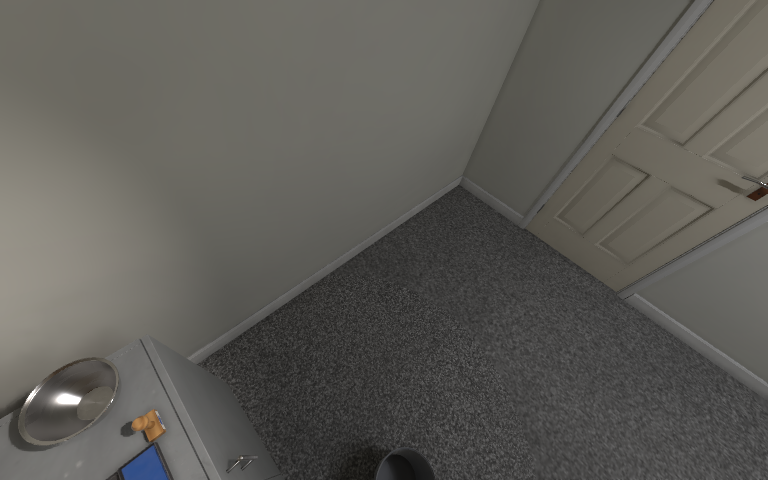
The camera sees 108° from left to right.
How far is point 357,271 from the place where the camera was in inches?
75.29

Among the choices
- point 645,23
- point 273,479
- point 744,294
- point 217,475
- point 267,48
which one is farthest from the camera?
point 744,294

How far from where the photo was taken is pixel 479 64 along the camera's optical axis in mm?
1552

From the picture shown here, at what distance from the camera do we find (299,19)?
760 millimetres

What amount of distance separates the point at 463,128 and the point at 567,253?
4.223ft

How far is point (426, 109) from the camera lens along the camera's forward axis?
146.8 centimetres

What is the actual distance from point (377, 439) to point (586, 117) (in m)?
2.146

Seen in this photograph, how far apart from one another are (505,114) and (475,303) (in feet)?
4.479

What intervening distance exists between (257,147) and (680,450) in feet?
8.334

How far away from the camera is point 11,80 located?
0.494m

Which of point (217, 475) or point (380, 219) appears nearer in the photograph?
point (217, 475)

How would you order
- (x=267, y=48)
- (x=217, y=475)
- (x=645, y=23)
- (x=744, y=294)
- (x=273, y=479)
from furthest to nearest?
(x=744, y=294)
(x=645, y=23)
(x=273, y=479)
(x=267, y=48)
(x=217, y=475)

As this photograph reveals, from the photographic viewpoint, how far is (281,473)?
1.240 meters

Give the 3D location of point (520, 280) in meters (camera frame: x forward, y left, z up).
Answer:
(2.042, -1.000, -0.297)

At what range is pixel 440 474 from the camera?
4.296 feet

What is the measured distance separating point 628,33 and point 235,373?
263.7 centimetres

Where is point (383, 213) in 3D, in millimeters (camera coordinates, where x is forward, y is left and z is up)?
(1905, 3, 181)

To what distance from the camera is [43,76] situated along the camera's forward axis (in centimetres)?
51.6

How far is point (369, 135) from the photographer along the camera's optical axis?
4.190 feet

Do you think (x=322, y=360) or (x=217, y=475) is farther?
(x=322, y=360)

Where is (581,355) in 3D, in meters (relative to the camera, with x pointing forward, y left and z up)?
(1.753, -1.242, -0.726)

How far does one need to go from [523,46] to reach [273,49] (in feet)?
5.455

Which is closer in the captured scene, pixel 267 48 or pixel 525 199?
pixel 267 48
